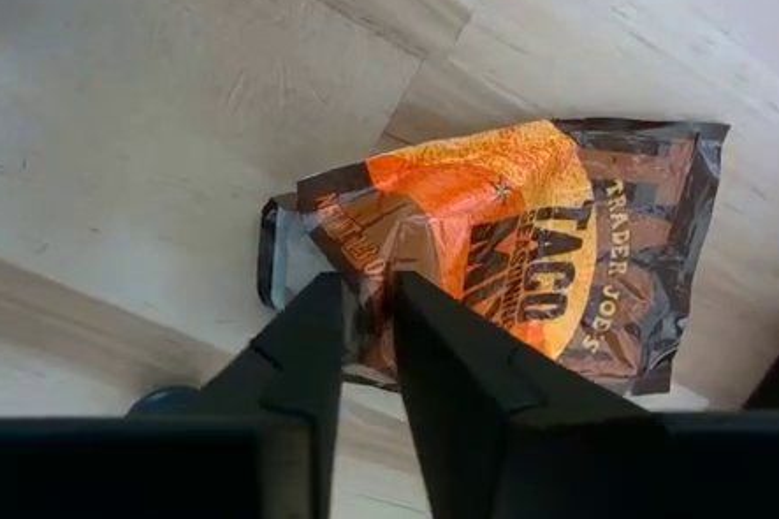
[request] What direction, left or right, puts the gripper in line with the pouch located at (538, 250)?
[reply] right
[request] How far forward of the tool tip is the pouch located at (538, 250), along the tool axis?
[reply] 23 mm
